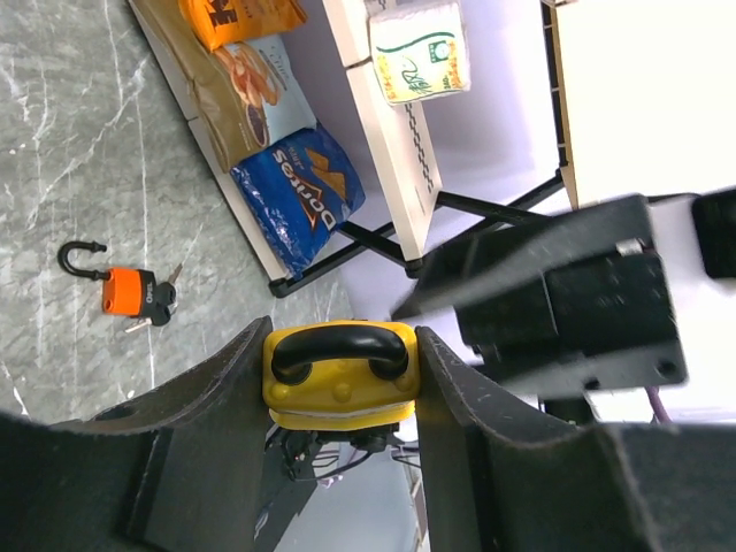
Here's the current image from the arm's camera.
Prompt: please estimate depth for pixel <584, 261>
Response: Roughly 8.3 inches.

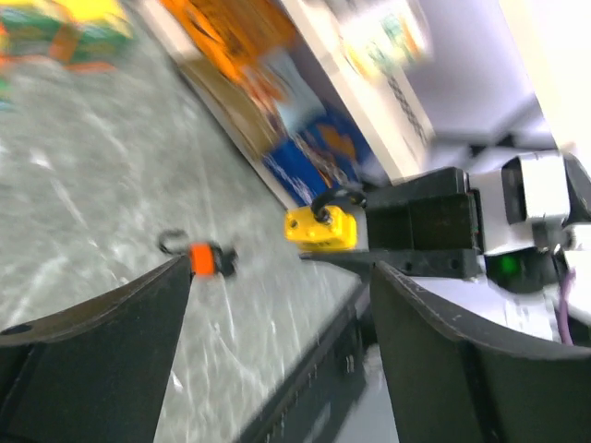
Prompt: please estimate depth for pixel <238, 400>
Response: Roughly 19.5 inches.

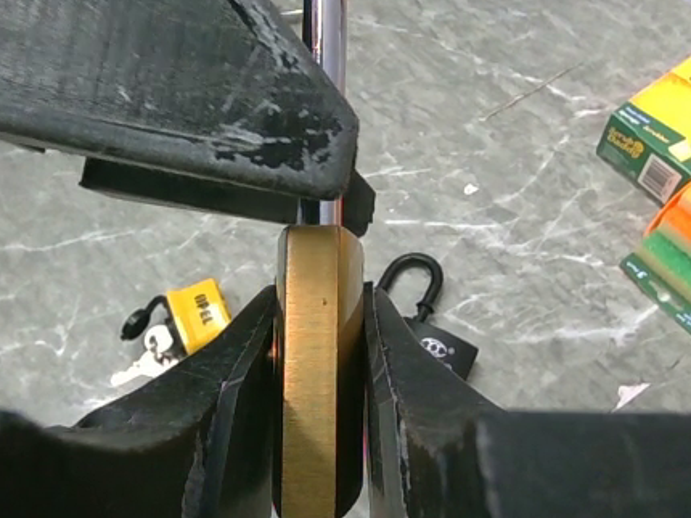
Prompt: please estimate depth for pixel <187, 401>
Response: Roughly 3.3 inches.

